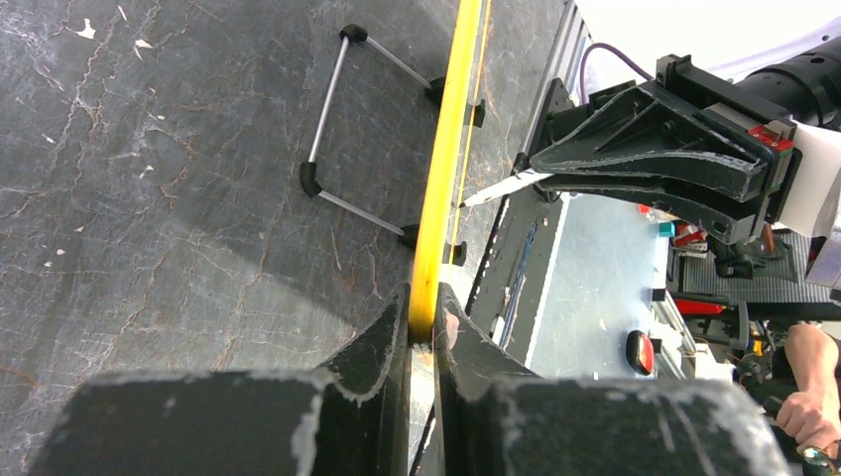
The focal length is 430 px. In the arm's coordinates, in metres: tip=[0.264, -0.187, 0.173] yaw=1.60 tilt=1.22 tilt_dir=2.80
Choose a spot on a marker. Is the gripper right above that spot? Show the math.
Marker: pixel (527, 178)
Where the gripper would land: (237, 306)
Gap right in the picture: about 0.134 m
Gap up in the picture: about 0.082 m
Picture right, in the arm's axes = (cos(yaw), sin(yaw)) = (cos(1.60), sin(1.60)) = (-0.029, 1.000)
Picture up, in the arm's axes = (-sin(yaw), cos(yaw)) = (-1.000, -0.029)
Move = gap right * picture right + gap up * picture up = 0.134 * (-0.029, 1.000) + 0.082 * (-1.000, -0.029) = (-0.086, 0.132) m
Goal = tip + move = (0.264, -0.187) + (-0.086, 0.132) = (0.178, -0.055) m
Length of the move = sqrt((-0.086)^2 + 0.132^2) = 0.158 m
Lined up (within 0.02 m)? 0.158 >= 0.02, so no
